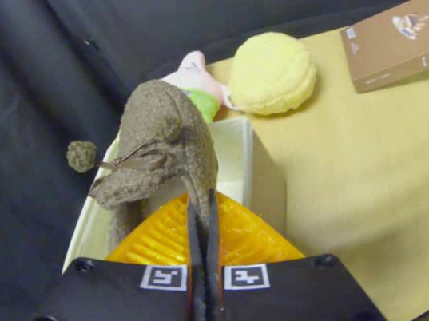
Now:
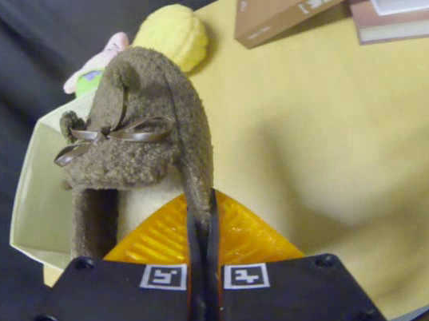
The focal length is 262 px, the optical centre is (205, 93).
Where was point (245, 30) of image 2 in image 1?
[365, 74]
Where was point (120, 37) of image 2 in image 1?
[197, 57]
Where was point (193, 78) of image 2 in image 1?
[299, 115]
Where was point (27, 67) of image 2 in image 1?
[70, 69]
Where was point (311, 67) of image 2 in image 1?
[424, 117]
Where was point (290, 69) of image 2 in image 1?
[406, 117]
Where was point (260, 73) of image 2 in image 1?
[376, 118]
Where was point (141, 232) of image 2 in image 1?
on the gripper
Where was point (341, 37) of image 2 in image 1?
out of view
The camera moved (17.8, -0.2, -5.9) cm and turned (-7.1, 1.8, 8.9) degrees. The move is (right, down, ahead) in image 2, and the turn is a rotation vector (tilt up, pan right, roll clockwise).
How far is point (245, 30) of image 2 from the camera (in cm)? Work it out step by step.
In image 1: (365, 74)
Lens distortion: too large to triangulate
Estimated depth ≈ 44.6 cm
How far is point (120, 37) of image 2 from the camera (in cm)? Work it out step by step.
In image 1: (197, 57)
Lens distortion: too large to triangulate
Estimated depth ≈ 67.5 cm
